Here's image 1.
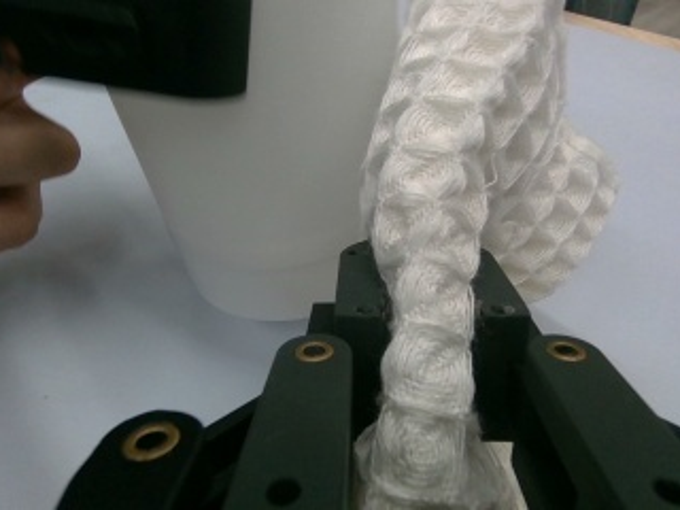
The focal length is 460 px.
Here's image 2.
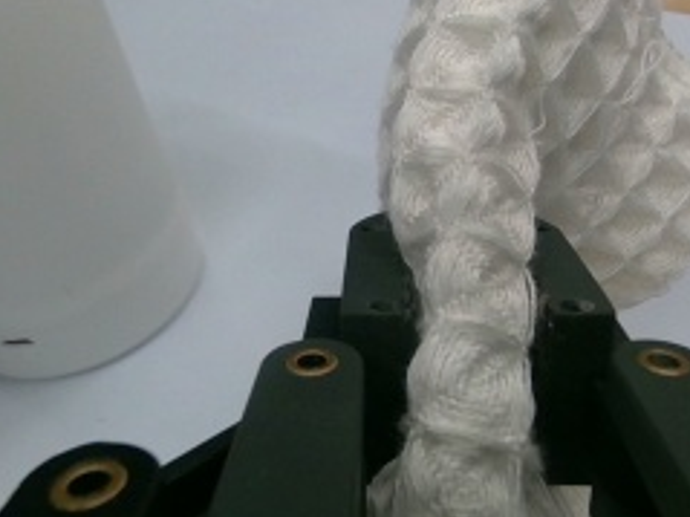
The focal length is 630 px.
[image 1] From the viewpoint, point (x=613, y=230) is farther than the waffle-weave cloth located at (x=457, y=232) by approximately 0.120 metres.
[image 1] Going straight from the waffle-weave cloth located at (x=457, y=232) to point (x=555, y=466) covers 0.039 metres.
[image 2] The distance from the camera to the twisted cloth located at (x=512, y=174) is 0.079 metres.
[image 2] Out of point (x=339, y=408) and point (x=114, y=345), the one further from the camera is point (x=114, y=345).
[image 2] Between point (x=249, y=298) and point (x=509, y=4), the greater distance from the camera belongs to point (x=249, y=298).
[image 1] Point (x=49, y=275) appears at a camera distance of 0.205 metres.
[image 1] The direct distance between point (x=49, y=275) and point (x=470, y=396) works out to 0.197 metres.
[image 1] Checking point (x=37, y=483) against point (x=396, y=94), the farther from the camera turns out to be point (x=37, y=483).
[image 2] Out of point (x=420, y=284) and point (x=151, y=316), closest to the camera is point (x=420, y=284).
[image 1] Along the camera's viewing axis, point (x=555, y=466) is 0.064 metres out.
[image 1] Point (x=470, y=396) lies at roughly 0.071 metres from the camera.
